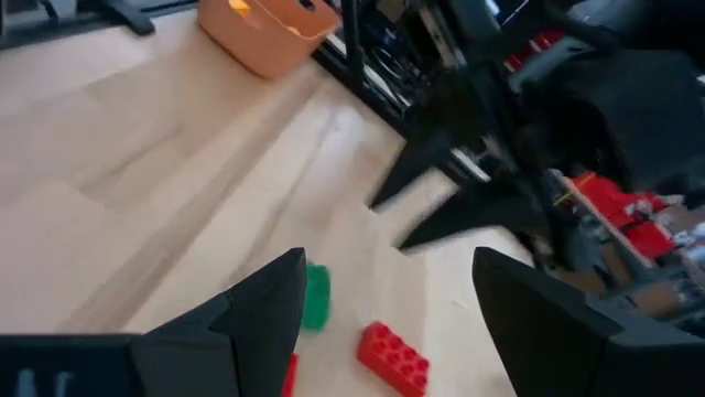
Work out how far the surface at (685, 237) is from the camera's viewpoint. I need it in meters.
2.725
The surface at (204, 137) is how far from the camera in meters?
0.334
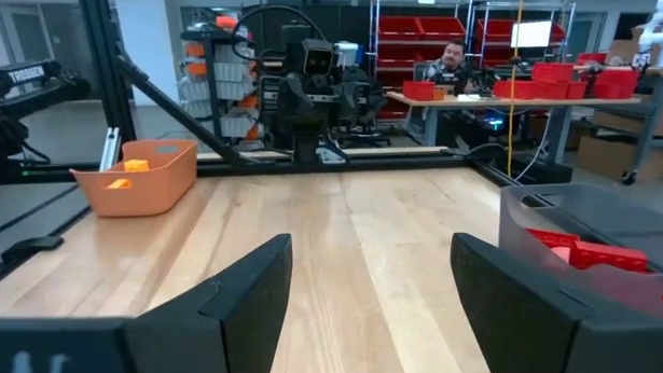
Work out how far the surface at (415, 112) is from the camera's viewpoint. I need it in meters.
3.048
The surface at (577, 109) is how far from the camera in meters?
3.523
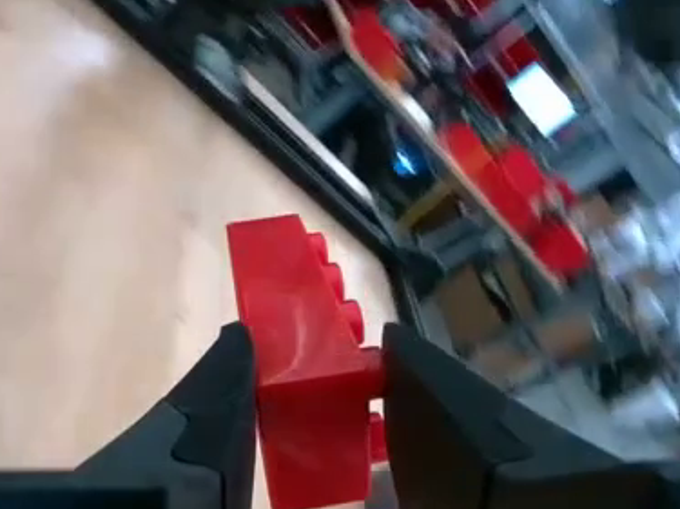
Work out how far the surface at (430, 62) is from the camera's viewpoint. I need it in meters.
2.679
The surface at (327, 167) is how far from the camera in meters?
0.707
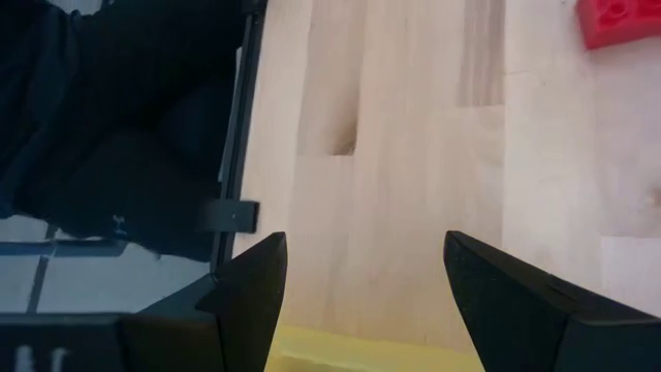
Work out how far the surface at (452, 302) is from the camera's viewpoint. I need it in meters.
0.198
The surface at (304, 157) is how far from the camera in meters?
0.254
